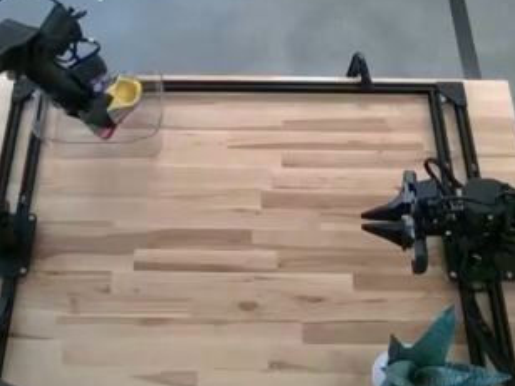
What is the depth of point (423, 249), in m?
0.822
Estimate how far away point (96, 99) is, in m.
0.913
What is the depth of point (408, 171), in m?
0.926
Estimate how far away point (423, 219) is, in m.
0.856
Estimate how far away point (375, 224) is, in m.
0.894
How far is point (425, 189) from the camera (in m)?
0.834
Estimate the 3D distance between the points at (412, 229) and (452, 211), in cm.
6.9
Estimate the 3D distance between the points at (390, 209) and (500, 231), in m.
0.187
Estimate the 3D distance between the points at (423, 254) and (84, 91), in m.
0.638
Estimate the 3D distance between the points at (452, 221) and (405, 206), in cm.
8.2
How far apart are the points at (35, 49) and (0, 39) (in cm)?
5.2
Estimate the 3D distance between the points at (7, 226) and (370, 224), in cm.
63.7
